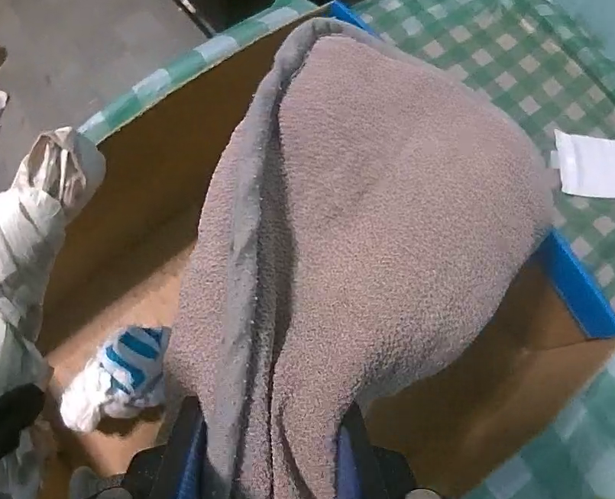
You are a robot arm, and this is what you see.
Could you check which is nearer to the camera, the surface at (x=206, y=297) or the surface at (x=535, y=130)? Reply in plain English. The surface at (x=206, y=297) is nearer.
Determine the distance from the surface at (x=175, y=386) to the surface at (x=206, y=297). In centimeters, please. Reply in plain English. About 2.4 centimetres, straight-line.
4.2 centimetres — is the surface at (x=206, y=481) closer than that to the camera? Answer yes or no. no
